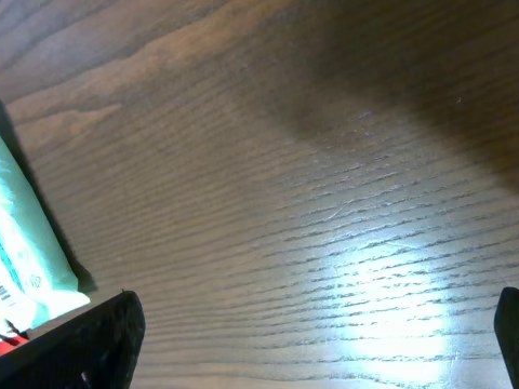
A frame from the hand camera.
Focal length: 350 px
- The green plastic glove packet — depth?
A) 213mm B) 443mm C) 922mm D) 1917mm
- A
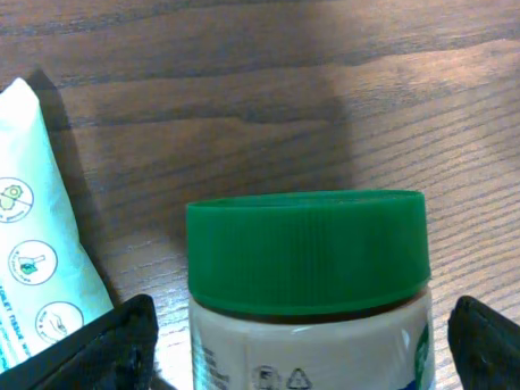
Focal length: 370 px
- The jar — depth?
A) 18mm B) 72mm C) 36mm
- B
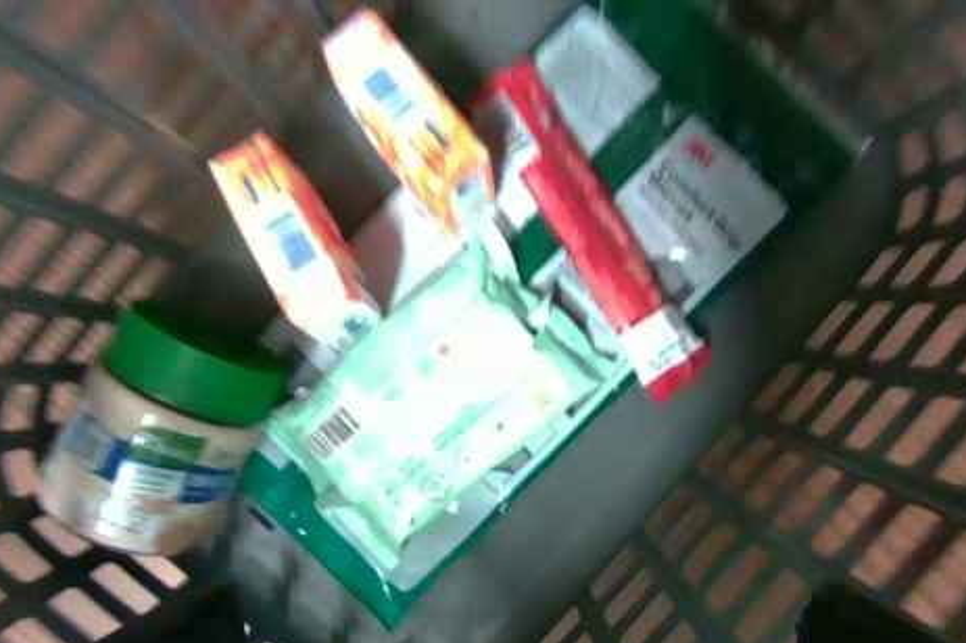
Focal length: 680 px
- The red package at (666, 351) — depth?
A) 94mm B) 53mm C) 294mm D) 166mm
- C
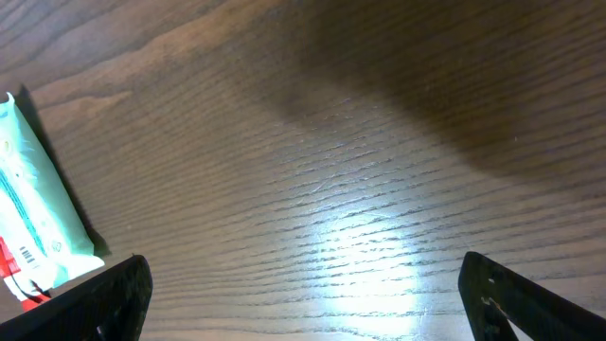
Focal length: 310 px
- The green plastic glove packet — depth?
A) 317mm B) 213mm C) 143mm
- B
